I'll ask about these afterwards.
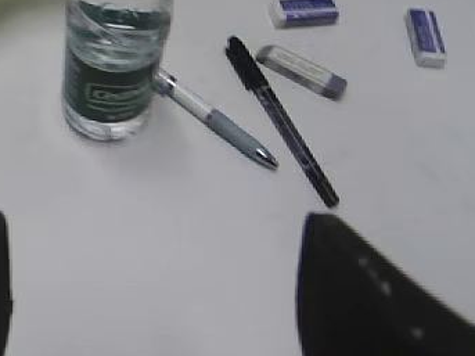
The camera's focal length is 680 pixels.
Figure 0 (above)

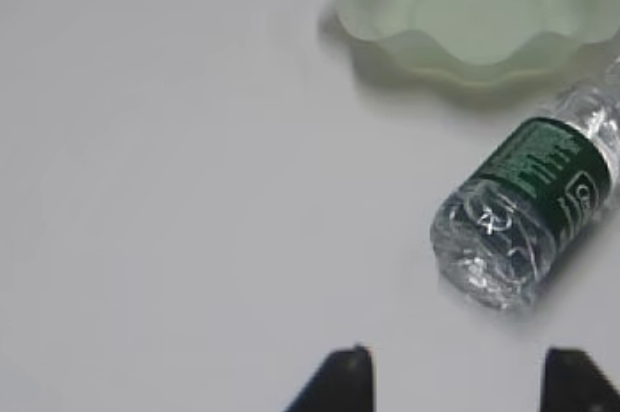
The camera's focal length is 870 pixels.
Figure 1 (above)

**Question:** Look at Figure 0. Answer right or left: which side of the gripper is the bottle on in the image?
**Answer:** left

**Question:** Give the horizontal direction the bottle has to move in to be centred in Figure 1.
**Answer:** left

